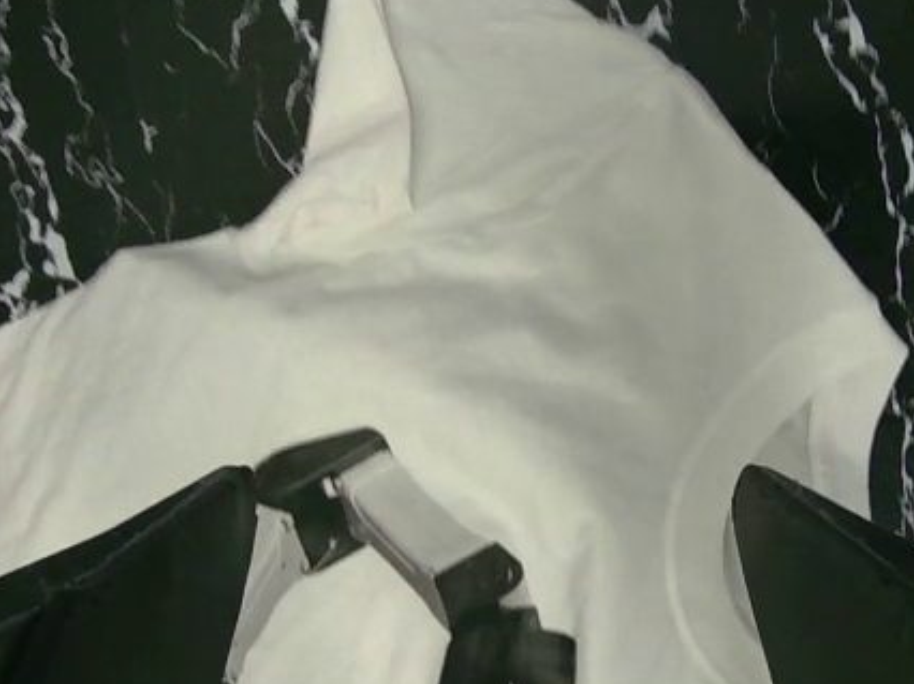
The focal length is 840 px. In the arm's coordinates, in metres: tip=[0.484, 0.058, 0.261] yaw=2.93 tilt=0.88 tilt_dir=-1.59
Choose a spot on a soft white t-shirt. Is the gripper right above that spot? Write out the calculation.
Soft white t-shirt: at (528, 266)
Spot straight below the gripper: (615, 413)
Error right in the image: about -0.040 m
Error up in the image: about 0.069 m
Image right, in the arm's axes = (cos(yaw), sin(yaw)) = (cos(2.93), sin(2.93)) = (-0.978, 0.210)
Image up, in the arm's axes = (-sin(yaw), cos(yaw)) = (-0.210, -0.978)
Move = error right * image right + error up * image up = -0.040 * (-0.978, 0.210) + 0.069 * (-0.210, -0.978) = (0.025, -0.076) m
Goal = tip + move = (0.484, 0.058) + (0.025, -0.076) = (0.509, -0.018) m
Length of the move = sqrt(0.025^2 + (-0.076)^2) = 0.080 m
Lined up (within 0.02 m)? 0.080 >= 0.02, so no
